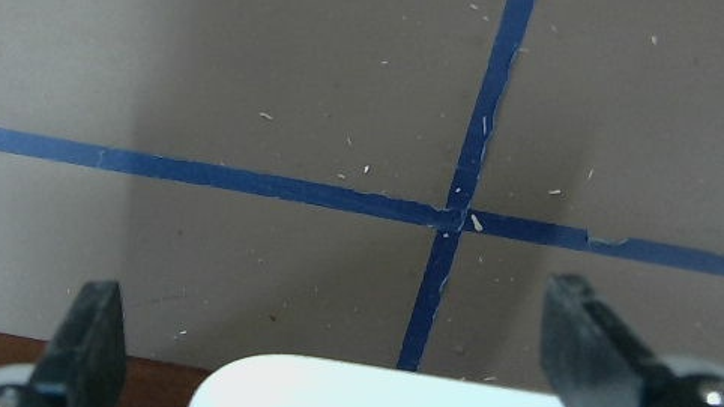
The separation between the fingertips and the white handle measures 0.034 m.
